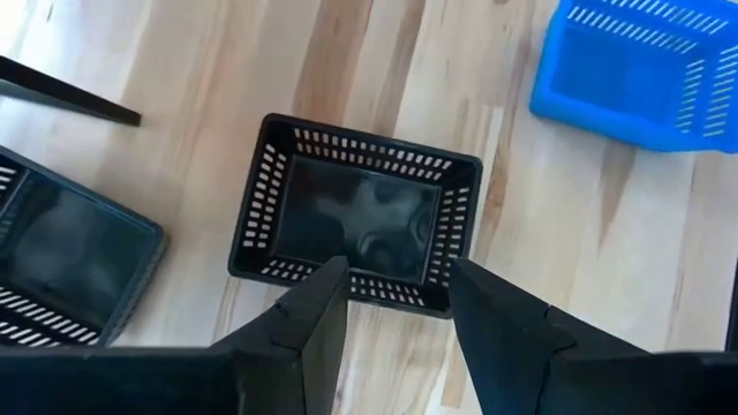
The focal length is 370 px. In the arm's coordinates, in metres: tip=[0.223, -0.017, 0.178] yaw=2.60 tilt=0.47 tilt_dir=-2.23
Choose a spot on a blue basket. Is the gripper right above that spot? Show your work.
Blue basket: pixel (637, 80)
Where the gripper would land: (371, 262)
Offset right in the image ≈ 0.240 m
Offset up in the image ≈ 0.161 m
Image right, in the arm's axes = (cos(yaw), sin(yaw)) = (cos(2.60), sin(2.60)) = (-0.857, 0.516)
Image up, in the arm's axes = (-sin(yaw), cos(yaw)) = (-0.516, -0.857)
Move = offset right × image right + offset up × image up = 0.240 × (-0.857, 0.516) + 0.161 × (-0.516, -0.857) = (-0.289, -0.014) m
New position = tip + move = (0.223, -0.017) + (-0.289, -0.014) = (-0.066, -0.031) m
Distance to move = √((-0.289)² + (-0.014)²) = 0.289 m
Lined up (within 0.02 m)? 0.289 ≥ 0.02, so no
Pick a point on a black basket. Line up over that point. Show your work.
Black basket: pixel (362, 196)
Where the gripper would land: (371, 262)
Offset right in the image ≈ -0.007 m
Offset up in the image ≈ 0.054 m
Image right, in the arm's axes = (cos(yaw), sin(yaw)) = (cos(2.60), sin(2.60)) = (-0.857, 0.516)
Image up, in the arm's axes = (-sin(yaw), cos(yaw)) = (-0.516, -0.857)
Move = offset right × image right + offset up × image up = -0.007 × (-0.857, 0.516) + 0.054 × (-0.516, -0.857) = (-0.022, -0.050) m
New position = tip + move = (0.223, -0.017) + (-0.022, -0.050) = (0.201, -0.067) m
Distance to move = √((-0.022)² + (-0.050)²) = 0.055 m
Lined up already (within 0.02 m)? 0.055 ≥ 0.02, so no
